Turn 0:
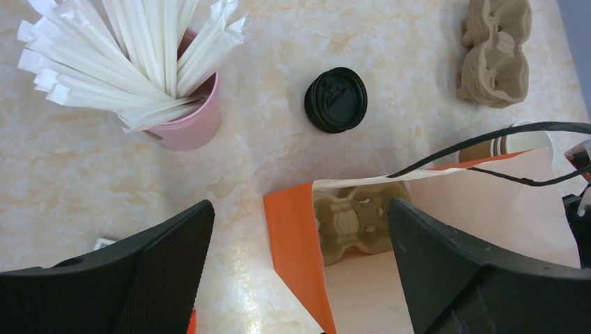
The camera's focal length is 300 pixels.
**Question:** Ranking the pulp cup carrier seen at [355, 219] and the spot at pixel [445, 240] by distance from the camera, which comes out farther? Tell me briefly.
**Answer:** The pulp cup carrier seen at [355, 219], I'd say.

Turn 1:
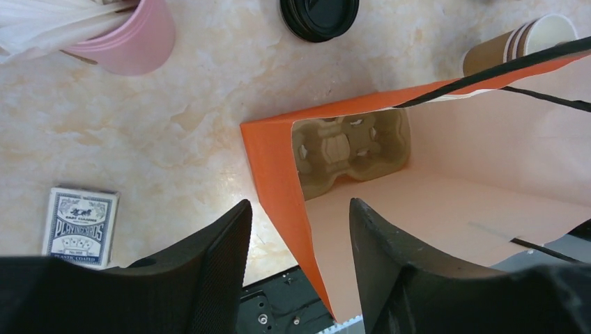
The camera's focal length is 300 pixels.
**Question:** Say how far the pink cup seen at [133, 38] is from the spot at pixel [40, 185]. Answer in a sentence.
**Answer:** It's about 9.0 in.

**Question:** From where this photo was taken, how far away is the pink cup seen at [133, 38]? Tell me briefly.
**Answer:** 9.2 in or so.

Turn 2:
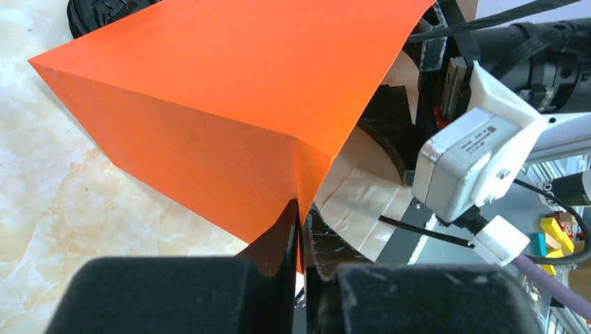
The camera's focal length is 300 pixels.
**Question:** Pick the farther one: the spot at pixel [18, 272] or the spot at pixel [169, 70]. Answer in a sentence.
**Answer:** The spot at pixel [18, 272], it's more distant.

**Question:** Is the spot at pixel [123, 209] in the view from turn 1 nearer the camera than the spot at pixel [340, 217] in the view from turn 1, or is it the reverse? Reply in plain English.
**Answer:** The spot at pixel [340, 217] in the view from turn 1, I think.

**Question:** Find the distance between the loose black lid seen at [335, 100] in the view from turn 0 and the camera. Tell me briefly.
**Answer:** Estimated at 17.9 in.

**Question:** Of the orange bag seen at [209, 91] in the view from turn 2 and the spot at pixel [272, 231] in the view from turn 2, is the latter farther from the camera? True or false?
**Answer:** false

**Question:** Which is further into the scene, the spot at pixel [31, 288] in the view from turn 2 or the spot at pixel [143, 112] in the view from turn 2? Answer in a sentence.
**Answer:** The spot at pixel [31, 288] in the view from turn 2, it's more distant.

